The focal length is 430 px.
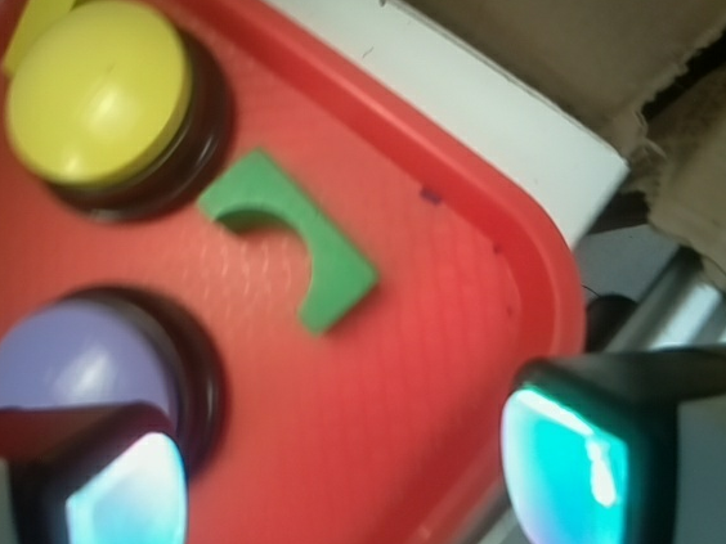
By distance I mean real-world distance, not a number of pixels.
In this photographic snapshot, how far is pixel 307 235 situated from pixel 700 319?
0.465ft

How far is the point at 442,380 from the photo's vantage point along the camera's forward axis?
16.1 cm

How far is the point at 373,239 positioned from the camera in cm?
16.6

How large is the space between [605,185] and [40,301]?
0.238 metres

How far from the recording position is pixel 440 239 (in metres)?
0.167

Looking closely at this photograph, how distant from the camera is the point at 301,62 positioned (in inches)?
6.29

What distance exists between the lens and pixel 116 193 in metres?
0.148

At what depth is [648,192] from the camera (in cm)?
16.9

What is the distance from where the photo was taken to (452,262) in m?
0.166

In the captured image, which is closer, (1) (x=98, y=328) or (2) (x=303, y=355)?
(1) (x=98, y=328)

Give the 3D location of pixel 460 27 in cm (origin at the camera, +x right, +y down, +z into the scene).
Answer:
(4.2, -10.6, 18.1)

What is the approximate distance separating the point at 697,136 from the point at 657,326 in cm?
8.0

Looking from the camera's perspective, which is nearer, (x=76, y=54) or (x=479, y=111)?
(x=76, y=54)

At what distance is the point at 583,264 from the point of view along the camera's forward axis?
168 mm

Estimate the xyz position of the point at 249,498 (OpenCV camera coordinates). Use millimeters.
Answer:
(-43, 87, 157)

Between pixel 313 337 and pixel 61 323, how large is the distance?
87mm

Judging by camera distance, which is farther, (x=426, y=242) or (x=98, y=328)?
(x=426, y=242)

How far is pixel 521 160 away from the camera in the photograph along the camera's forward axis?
0.174 meters

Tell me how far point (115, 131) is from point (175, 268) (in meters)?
0.055

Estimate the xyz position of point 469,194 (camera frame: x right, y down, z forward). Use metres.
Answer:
(0.039, -0.028, 0.158)

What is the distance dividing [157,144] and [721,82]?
22.9 cm
